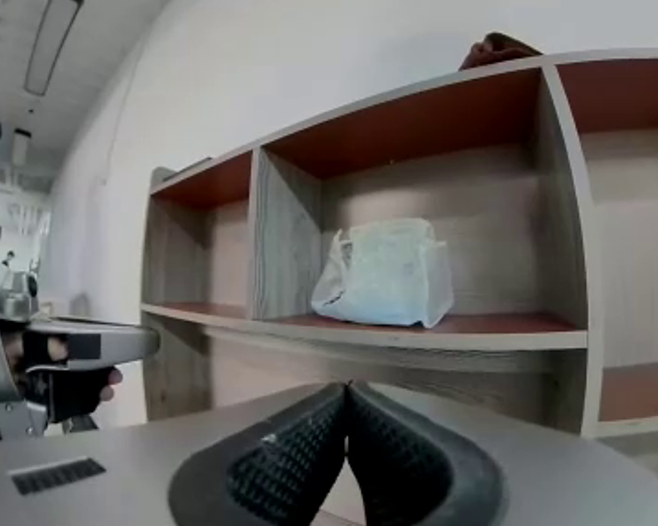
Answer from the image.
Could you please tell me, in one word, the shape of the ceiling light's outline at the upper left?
Rectangular
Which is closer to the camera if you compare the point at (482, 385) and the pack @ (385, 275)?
the pack @ (385, 275)
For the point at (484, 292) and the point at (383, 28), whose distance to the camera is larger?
the point at (383, 28)
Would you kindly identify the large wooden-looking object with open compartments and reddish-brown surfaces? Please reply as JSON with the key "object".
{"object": "shelving unit"}
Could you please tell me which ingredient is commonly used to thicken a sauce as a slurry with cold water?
Cornstarch (cornflour)
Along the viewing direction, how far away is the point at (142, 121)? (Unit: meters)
0.948 m
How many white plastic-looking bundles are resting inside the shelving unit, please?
There is one white bundle inside the shelving unit.
